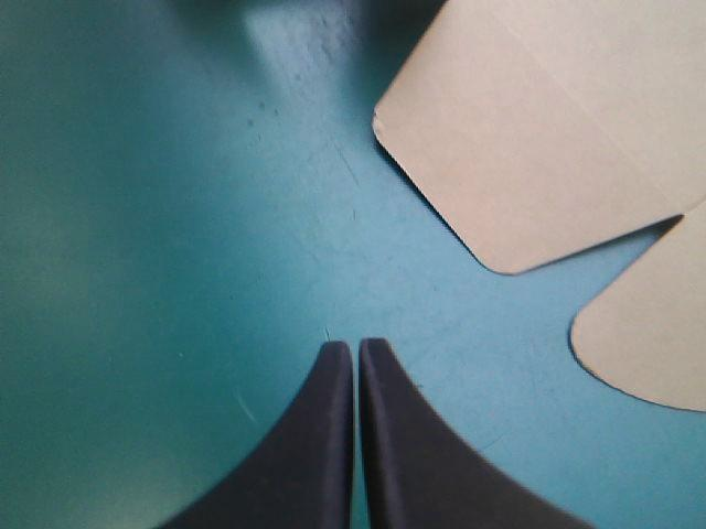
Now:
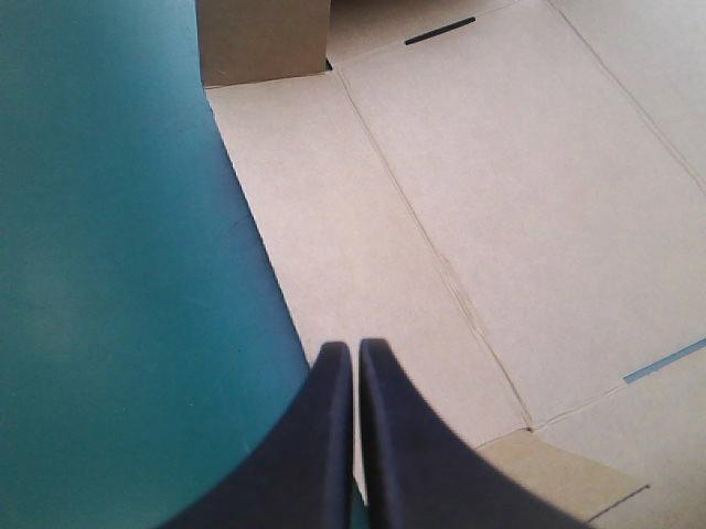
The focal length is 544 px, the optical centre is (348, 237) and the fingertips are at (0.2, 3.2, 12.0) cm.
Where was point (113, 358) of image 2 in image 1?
[109, 303]
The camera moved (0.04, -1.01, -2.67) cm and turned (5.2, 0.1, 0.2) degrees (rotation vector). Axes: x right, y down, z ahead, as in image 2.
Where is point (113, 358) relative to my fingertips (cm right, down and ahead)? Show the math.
Same point in image 1: (109, 303)
Lens distortion: small
Without the rotation = (109, 303) rotated by (-5.2, -0.1, -0.2) degrees = (104, 355)
Disparity in x = 104 − 113 = -9 px, too small to triangulate
Depth ≈ 31.5 cm
Right of the camera = (x − centre x) × depth / focal length = (113 − 348) × 31.5 / 544 = -13.6 cm
Down from the camera = (y − centre y) × depth / focal length = (358 − 237) × 31.5 / 544 = 7.0 cm
From the fingertips = (right, down, depth) − fingertips = (-13.6, 7.0, 31.5) − (0.2, 3.2, 12.0) = (-13.8, 3.8, 19.5) cm
Would closing now pinch that exact spot? no
